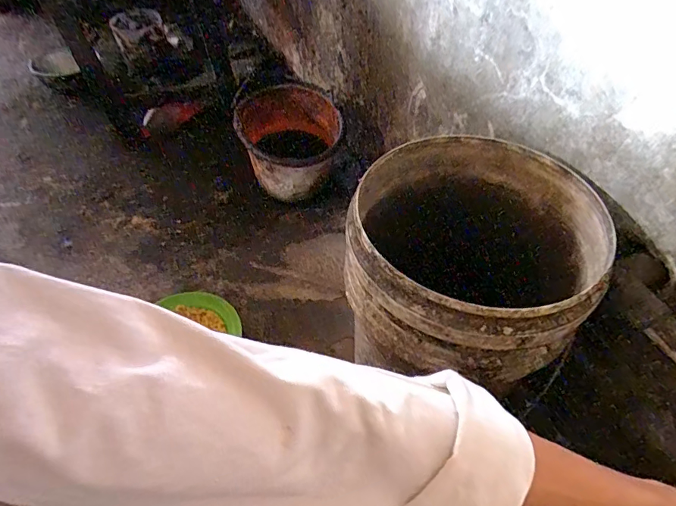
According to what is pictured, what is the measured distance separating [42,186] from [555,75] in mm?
1229

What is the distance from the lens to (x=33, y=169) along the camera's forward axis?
1.180 m

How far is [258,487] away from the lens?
0.233 metres

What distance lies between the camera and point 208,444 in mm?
209

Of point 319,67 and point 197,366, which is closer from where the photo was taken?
point 197,366

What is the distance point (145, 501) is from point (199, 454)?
52 millimetres

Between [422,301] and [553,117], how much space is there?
34.5 centimetres

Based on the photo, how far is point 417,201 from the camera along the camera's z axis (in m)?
0.677

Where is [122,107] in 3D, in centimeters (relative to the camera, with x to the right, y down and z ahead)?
(-74.2, -49.9, 149.1)

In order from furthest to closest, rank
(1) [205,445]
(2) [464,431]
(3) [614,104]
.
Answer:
1. (3) [614,104]
2. (2) [464,431]
3. (1) [205,445]

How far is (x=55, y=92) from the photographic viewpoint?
1.434 metres

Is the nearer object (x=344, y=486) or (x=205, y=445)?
(x=205, y=445)

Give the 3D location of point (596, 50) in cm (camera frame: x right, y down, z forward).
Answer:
(30.5, -23.9, 51.0)

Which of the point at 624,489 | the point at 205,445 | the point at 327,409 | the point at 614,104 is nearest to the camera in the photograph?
the point at 205,445

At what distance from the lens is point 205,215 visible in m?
1.139

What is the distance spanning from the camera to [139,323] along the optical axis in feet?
0.723

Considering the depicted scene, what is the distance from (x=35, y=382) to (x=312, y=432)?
0.130 metres

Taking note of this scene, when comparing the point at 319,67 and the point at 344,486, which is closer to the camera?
the point at 344,486

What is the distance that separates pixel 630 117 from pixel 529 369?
12.25 inches

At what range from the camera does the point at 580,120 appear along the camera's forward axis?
55.6 centimetres

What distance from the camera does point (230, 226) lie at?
1142 millimetres

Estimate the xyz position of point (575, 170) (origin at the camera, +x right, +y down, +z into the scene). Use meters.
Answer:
(0.320, -0.112, 0.584)

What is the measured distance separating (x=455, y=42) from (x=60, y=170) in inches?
42.36
